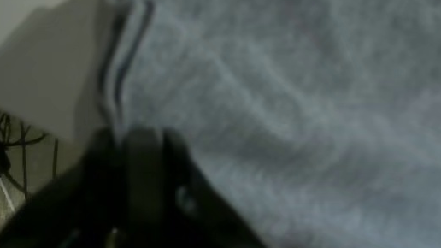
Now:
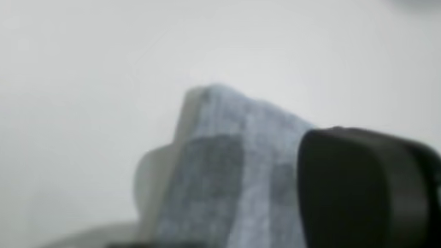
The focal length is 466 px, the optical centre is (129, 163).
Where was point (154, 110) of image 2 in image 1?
out of view
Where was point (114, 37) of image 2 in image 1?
out of view
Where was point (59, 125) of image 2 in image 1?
out of view
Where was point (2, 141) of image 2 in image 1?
out of view
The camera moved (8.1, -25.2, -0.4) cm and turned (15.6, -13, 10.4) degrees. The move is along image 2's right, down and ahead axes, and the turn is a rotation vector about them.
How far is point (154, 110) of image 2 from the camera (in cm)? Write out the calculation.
Same point in image 1: out of view, so can't triangulate
Depth by eye ≈ 15.3 cm
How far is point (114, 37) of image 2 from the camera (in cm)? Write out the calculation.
Same point in image 1: out of view, so can't triangulate
Depth by eye ≈ 15.1 cm
